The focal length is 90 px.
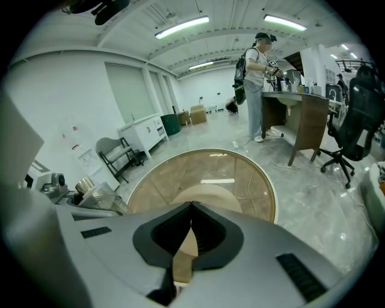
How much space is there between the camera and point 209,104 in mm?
4815

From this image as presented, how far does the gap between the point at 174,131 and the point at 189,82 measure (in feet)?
11.72

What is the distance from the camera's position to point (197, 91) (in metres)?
4.53

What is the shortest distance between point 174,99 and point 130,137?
3522 mm

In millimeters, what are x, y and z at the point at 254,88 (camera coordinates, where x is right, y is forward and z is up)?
(894, 978, 961)

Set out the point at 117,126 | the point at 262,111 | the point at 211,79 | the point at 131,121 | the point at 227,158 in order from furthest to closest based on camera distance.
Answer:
the point at 211,79 → the point at 131,121 → the point at 117,126 → the point at 262,111 → the point at 227,158

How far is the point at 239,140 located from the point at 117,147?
235.0cm

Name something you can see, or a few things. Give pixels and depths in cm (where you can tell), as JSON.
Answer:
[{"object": "person", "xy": [256, 85], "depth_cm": 93.7}, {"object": "container", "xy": [99, 196]}]

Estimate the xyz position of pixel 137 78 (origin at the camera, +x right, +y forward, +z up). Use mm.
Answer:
(-1760, 2121, 2444)

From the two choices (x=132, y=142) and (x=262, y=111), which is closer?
(x=262, y=111)

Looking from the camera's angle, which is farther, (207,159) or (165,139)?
(165,139)

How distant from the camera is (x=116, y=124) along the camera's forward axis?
60.52 inches

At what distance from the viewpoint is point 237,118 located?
286.2 cm

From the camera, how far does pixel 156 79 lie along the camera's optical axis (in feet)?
9.81

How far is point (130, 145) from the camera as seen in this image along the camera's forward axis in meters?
1.72

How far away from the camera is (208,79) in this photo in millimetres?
4027

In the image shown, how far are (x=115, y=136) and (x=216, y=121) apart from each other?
300.1 cm

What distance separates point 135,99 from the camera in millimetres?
2144
